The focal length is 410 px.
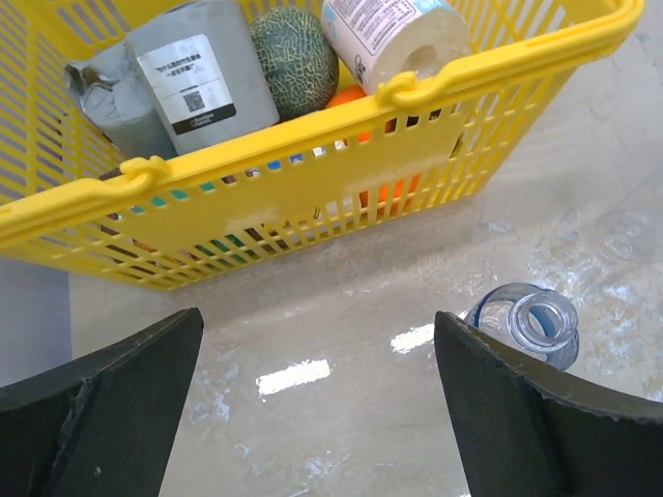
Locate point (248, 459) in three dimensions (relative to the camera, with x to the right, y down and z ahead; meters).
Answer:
(-0.086, 0.199, 0.384)

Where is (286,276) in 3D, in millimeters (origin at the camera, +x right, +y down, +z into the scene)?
(-57, 28, 444)

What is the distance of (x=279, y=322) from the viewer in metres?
0.43

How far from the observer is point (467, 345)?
0.359 feet

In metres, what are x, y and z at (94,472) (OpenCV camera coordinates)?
(-0.050, 0.046, 0.082)

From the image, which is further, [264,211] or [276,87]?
[276,87]

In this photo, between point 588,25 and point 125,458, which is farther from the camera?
point 588,25

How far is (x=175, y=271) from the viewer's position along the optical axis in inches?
15.33

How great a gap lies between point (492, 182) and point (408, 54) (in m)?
0.18

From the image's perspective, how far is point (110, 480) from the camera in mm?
88

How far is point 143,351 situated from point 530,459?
91mm

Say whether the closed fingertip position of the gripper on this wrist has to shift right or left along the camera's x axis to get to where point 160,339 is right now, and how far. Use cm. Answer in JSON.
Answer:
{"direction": "left", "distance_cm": 4.2}

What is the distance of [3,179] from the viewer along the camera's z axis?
29.4 centimetres

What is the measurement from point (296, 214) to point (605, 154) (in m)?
0.36

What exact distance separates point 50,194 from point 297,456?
304 mm

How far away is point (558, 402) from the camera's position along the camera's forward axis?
2.73 inches

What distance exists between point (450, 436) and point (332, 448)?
4.37 inches

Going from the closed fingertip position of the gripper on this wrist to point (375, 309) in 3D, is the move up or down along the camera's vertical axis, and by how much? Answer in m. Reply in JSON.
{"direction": "down", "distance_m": 0.035}

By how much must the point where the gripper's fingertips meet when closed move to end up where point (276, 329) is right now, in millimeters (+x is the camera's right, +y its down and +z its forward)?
(-57, 58, 277)

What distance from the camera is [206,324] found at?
1.427 ft

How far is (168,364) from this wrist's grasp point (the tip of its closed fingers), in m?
0.05

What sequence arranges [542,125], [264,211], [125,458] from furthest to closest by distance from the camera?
[542,125] > [264,211] > [125,458]

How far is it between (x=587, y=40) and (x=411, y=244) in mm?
253

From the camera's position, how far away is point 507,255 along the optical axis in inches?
16.77

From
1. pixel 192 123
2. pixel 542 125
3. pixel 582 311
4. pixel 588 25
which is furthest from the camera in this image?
pixel 542 125

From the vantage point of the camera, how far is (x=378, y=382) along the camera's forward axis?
1.299ft
